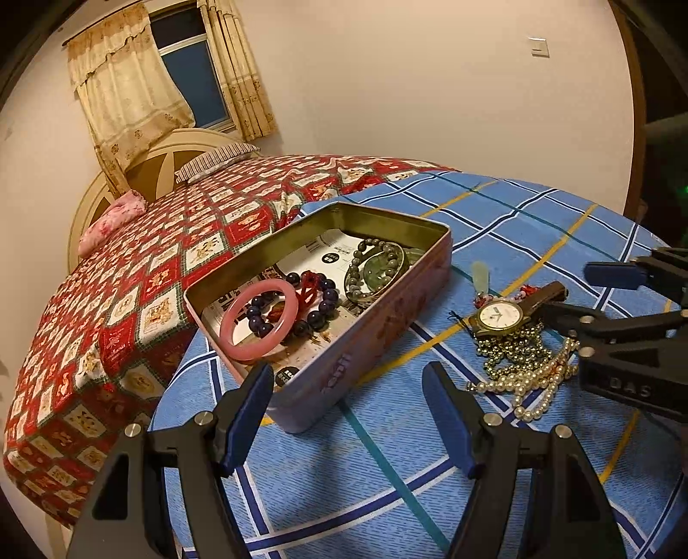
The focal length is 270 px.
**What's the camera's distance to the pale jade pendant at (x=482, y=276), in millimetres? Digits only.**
211

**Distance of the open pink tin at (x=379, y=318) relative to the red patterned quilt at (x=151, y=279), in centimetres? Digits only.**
42.8

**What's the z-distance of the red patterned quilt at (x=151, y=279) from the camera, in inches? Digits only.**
14.8

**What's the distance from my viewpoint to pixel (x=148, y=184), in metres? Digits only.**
1.470

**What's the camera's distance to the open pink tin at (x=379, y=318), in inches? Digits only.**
6.2

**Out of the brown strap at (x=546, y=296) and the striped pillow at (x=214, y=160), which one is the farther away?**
striped pillow

